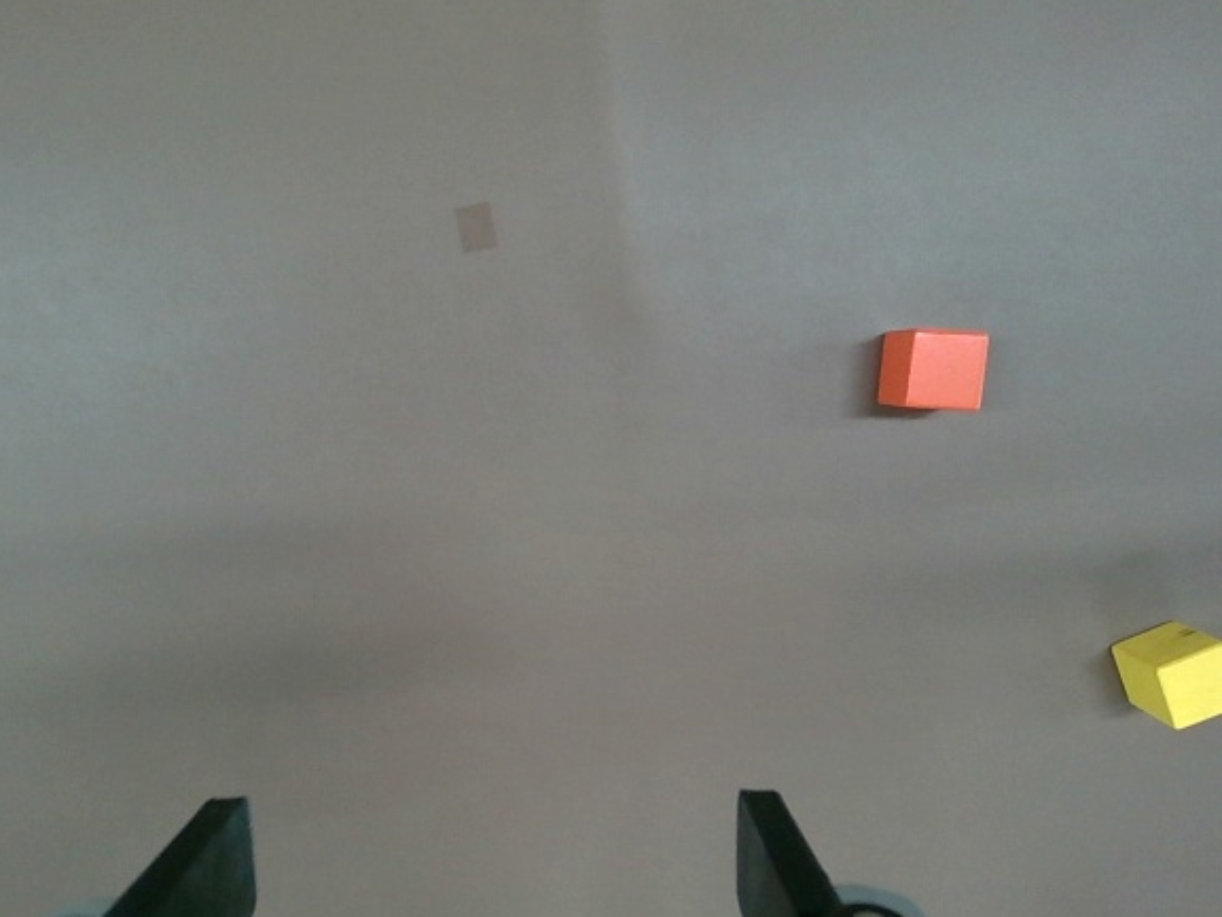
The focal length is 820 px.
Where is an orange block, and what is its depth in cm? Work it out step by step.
Location: (932, 367)
Opposite edges: (881, 366), (982, 370)
Size in pixels = √((982 − 881)² + (370 − 366)²) = 101 px
True size ≈ 6.1 cm
Distance from the camera = focal length × true size / size in pixels = 820 × 6.1 / 101 = 49.5 cm
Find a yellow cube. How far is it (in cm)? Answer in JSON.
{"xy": [1167, 663], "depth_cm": 54.8}
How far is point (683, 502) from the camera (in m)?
0.576
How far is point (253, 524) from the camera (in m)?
0.578
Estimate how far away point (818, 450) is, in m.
0.570
